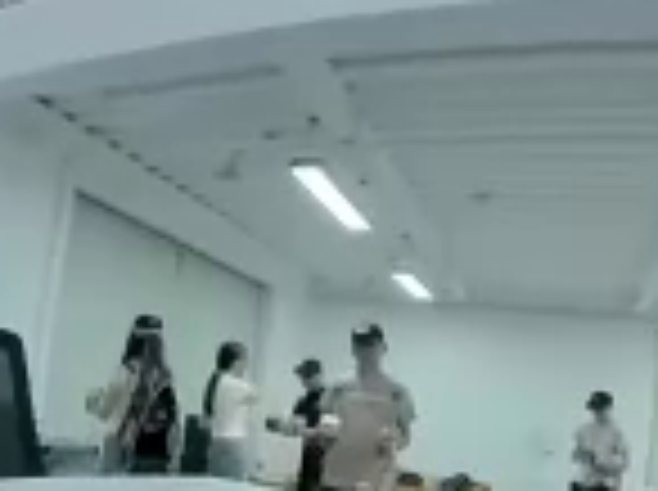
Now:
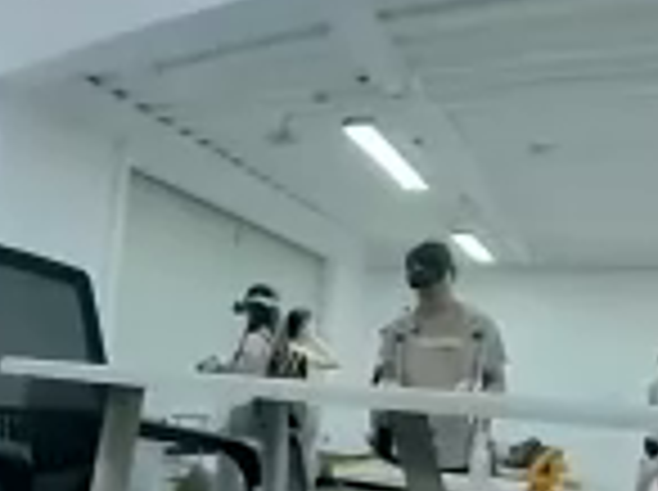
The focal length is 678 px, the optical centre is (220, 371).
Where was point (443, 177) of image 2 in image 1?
[386, 218]
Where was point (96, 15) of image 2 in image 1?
[51, 41]
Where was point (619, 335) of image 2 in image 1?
[549, 378]
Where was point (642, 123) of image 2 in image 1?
[585, 180]
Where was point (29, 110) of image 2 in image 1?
out of view
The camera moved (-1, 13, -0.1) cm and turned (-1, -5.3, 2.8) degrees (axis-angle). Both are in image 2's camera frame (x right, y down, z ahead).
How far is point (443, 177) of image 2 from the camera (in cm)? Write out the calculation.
Same point in image 1: (386, 218)
Lens distortion: too large to triangulate
Estimated depth ≈ 473.3 cm
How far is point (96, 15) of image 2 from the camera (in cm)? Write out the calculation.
Same point in image 1: (51, 41)
Lens distortion: too large to triangulate
Estimated depth ≈ 300.6 cm
